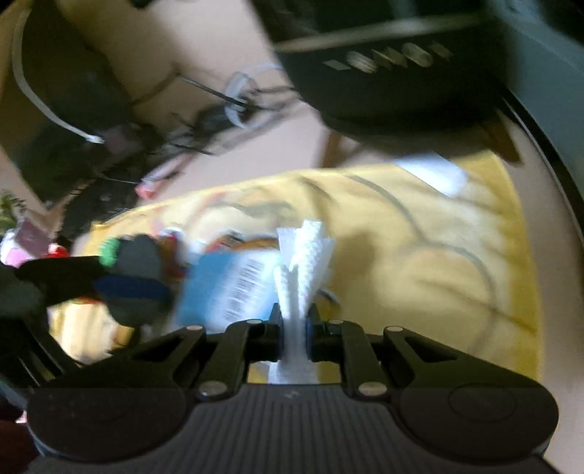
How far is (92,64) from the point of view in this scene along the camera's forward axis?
0.269 meters

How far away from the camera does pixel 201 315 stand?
0.173 metres

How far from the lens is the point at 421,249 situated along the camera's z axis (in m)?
0.186

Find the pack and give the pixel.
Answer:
[226,288]

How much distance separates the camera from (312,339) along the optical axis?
99 mm

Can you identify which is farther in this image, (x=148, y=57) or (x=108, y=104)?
(x=148, y=57)

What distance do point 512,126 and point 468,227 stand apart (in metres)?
0.168

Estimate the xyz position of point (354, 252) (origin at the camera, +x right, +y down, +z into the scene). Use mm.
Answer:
(48, 5, 209)

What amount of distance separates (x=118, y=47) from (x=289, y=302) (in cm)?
56.3

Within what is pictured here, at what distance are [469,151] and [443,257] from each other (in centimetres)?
12.0

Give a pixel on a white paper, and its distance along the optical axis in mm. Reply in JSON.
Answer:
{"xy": [434, 171], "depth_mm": 211}

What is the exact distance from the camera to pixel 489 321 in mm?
136

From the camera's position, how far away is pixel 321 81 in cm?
16.8

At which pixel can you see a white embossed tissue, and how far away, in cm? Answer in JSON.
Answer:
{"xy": [305, 263], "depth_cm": 14.7}

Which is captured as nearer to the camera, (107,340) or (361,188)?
(361,188)

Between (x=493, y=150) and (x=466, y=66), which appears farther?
(x=493, y=150)

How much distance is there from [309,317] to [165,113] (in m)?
0.545

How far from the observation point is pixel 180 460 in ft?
0.099

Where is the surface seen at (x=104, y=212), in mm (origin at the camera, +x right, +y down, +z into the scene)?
(-386, -70, 459)

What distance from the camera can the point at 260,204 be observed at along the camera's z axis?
0.289 metres
